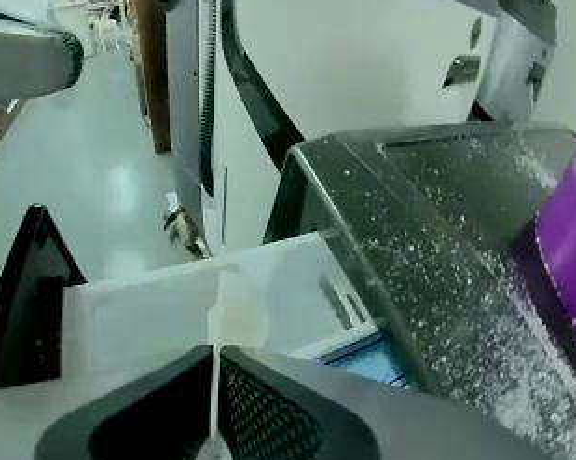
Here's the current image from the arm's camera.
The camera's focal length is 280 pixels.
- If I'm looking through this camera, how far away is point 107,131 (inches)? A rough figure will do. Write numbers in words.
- Sixty-six inches.
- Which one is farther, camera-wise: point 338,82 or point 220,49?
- Point 220,49.
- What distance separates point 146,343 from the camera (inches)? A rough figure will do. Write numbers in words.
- Five inches.
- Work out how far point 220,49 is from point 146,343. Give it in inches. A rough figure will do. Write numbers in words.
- Nineteen inches.
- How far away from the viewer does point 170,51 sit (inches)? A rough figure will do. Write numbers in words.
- Twenty-three inches.
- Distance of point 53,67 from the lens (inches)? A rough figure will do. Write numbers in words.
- Three inches.
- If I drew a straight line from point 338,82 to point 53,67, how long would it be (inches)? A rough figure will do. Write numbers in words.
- Fourteen inches.
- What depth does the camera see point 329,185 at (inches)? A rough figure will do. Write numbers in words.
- Six inches.
